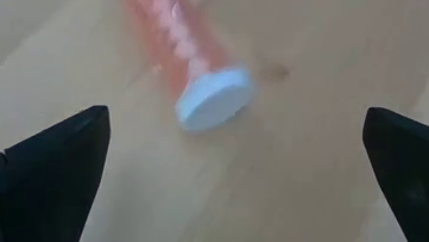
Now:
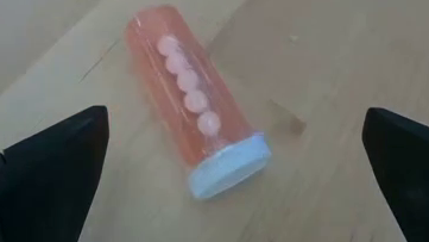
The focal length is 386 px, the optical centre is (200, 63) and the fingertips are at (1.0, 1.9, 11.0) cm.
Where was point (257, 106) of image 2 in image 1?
[244, 54]
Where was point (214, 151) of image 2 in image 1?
[195, 80]
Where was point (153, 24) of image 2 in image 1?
out of view
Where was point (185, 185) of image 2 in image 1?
[174, 114]
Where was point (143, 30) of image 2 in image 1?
out of view
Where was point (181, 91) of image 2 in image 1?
[172, 42]
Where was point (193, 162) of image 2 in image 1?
[179, 92]
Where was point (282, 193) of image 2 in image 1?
[267, 132]
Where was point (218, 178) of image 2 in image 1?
[199, 102]
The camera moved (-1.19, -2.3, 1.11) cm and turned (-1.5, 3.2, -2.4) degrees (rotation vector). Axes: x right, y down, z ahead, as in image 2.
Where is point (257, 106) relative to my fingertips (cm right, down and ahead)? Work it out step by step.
In image 1: (244, 54)
Lens distortion: small
Corrected for the turn = (244, 54) rotated by (1.5, -3.2, 2.4) degrees = (223, 45)
Disparity in y = 45 - 106 = -61 px
Pixels from centre = 45 - 63 = -18 px
Depth = (focal length × move down - pixels from centre × move ahead) / disparity = (386 × (-2.3) - (-18) × 1.11) / (-61) = (-887.8 - (-19.98)) / (-61) = -867.82 / (-61) = 14.2 cm
Right of the camera = (x - centre x) × depth / focal length = (257 - 200) × 14.2 / 386 = 2.1 cm
Down from the camera = (y - centre y) × depth / focal length = (106 - 63) × 14.2 / 386 = 1.6 cm
From the fingertips = (right, down, depth) - fingertips = (2.1, 1.6, 14.2) - (1.0, 1.9, 11.0) = (1.1, -0.3, 3.2) cm
Between the fingers? no
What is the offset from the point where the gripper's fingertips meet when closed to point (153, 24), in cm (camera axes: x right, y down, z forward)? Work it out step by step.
In image 1: out of view, so can't triangulate
Depth ≈ 14.7 cm
Right of the camera = (x - centre x) × depth / focal length = (153 - 200) × 14.7 / 386 = -1.8 cm
Down from the camera = (y - centre y) × depth / focal length = (24 - 63) × 14.7 / 386 = -1.5 cm
From the fingertips = (right, down, depth) - fingertips = (-1.8, -1.5, 14.7) - (1.0, 1.9, 11.0) = (-2.8, -3.4, 3.7) cm
Between the fingers? no
